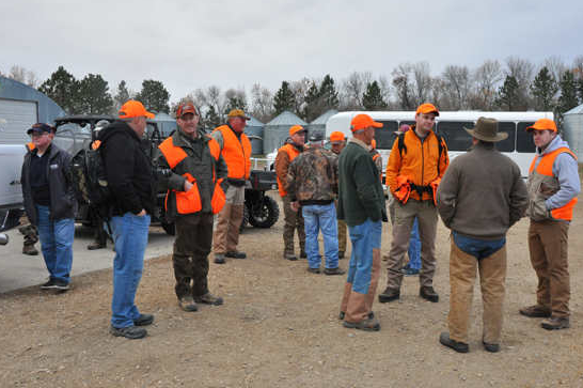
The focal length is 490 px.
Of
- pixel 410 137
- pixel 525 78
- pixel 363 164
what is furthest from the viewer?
pixel 525 78

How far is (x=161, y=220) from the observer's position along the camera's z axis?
832 centimetres

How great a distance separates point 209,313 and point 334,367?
5.37ft

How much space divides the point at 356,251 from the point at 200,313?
166cm

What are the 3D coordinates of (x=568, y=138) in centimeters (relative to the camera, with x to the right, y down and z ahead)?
(1896, -380, 3315)

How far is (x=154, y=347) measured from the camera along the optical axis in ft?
12.9

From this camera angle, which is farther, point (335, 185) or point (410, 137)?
point (335, 185)

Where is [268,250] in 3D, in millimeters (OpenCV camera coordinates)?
(-371, 918, 7920)

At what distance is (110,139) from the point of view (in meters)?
3.93

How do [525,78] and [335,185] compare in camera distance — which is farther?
[525,78]

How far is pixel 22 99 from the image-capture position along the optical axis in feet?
47.2

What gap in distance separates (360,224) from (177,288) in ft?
6.39

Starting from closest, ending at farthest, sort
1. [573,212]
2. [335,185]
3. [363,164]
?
[363,164] < [335,185] < [573,212]

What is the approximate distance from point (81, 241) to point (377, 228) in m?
6.17

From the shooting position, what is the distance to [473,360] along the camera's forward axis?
12.1 ft

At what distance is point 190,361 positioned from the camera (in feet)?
12.0

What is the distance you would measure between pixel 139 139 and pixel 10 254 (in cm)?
456

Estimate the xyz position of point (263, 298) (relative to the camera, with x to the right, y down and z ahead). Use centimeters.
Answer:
(-31, 114, 533)

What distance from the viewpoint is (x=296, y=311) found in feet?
16.0

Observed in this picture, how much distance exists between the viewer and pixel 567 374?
3444mm

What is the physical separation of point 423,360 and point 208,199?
2.38 metres

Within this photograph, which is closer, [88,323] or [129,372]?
[129,372]

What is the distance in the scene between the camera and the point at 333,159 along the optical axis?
659cm
